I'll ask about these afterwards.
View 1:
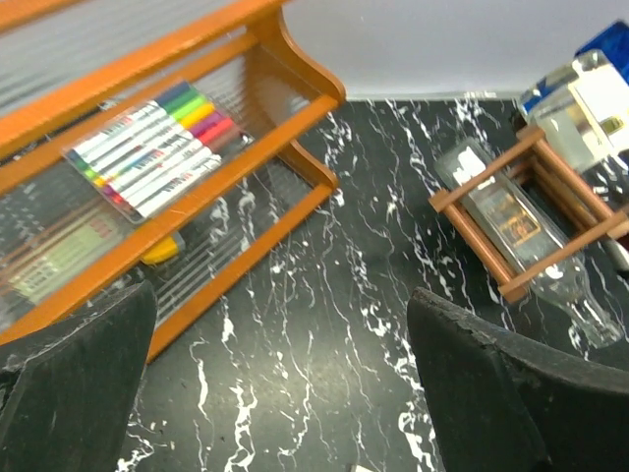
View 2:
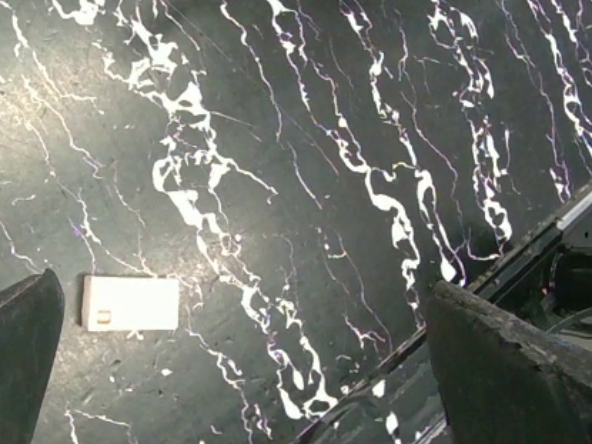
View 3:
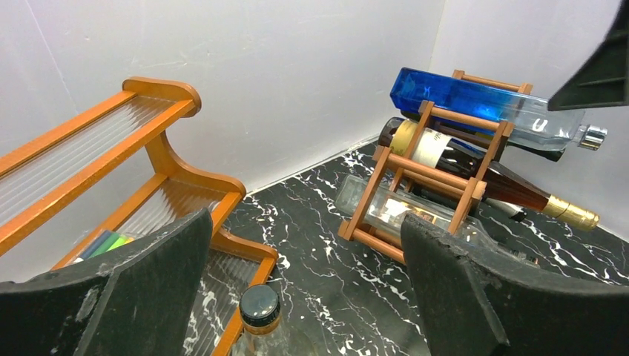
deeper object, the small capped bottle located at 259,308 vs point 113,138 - point 113,138
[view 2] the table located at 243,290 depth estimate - 16.4 inches
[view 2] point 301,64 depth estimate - 17.6 inches
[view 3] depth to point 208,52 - 20.5 inches
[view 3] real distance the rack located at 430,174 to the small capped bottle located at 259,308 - 10.0 inches
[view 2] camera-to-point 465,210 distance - 21.1 inches
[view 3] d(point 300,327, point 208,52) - 17.8 inches
